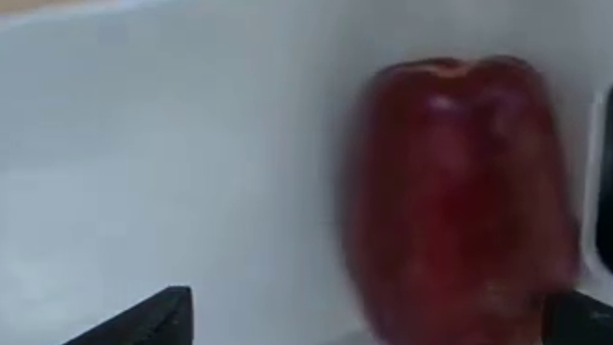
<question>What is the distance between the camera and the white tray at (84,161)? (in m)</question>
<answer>Around 0.165 meters.</answer>
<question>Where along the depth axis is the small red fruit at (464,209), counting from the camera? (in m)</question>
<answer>Estimated at 0.156 meters.</answer>
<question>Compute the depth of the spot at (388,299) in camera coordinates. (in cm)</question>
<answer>Maybe 16.4 centimeters.</answer>
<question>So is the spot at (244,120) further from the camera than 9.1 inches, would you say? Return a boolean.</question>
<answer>False</answer>
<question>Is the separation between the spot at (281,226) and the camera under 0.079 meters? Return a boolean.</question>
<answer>False</answer>
